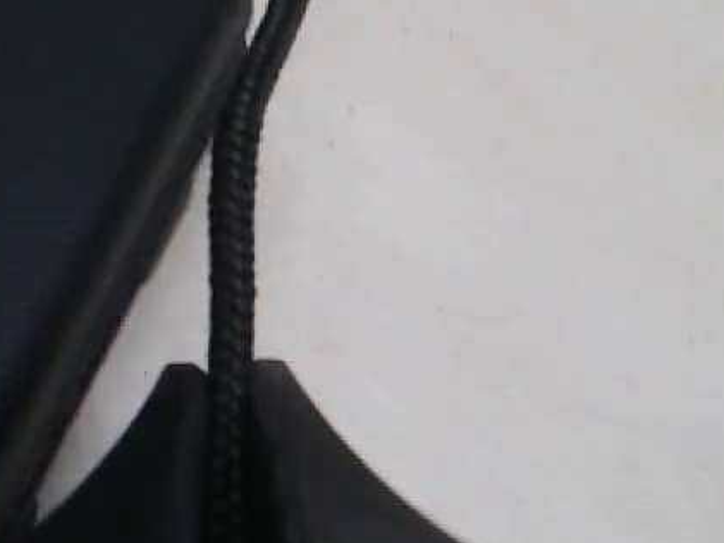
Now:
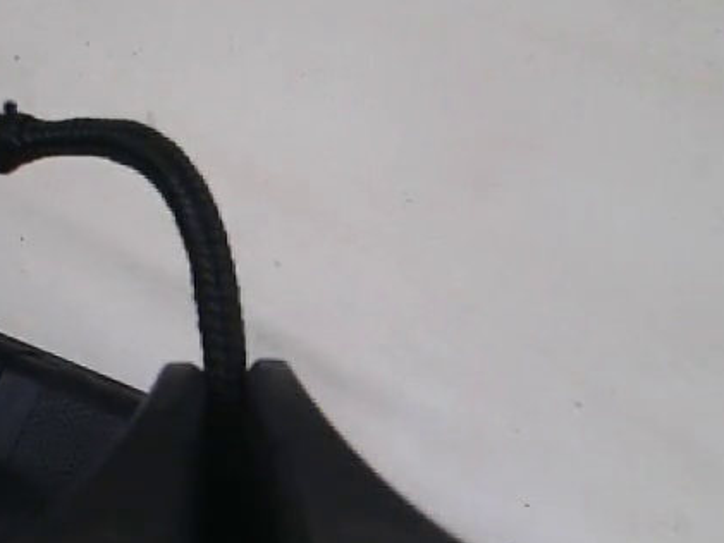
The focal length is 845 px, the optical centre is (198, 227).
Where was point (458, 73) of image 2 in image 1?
out of view
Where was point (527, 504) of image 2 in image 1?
[355, 119]
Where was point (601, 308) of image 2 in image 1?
out of view
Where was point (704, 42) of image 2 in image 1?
out of view
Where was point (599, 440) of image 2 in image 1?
[428, 75]
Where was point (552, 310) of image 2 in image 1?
out of view
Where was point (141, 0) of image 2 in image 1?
out of view
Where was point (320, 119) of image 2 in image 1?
out of view
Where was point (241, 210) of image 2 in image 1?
out of view
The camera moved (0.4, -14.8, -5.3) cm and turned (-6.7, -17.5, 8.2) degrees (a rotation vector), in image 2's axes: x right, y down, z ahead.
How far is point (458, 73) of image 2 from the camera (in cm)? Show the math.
Same point in image 1: out of view, so can't triangulate
Estimated depth ≈ 30.1 cm
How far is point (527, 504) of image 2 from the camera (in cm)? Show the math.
Same point in image 1: (355, 119)
Lens distortion: small
With the camera's turn undone = (355, 119) rotated by (6.7, 17.5, -8.2) degrees = (627, -47)
Disparity in y = -47 - 504 = -551 px
Pixels from centre = -47 - 227 = -274 px
Depth = (focal length × move down - pixels from centre × move ahead) / disparity = (845 × (-14.8) - (-274) × (-5.3)) / (-551) = (-12506 - 1452.2) / (-551) = -13958.2 / (-551) = 25.3 cm
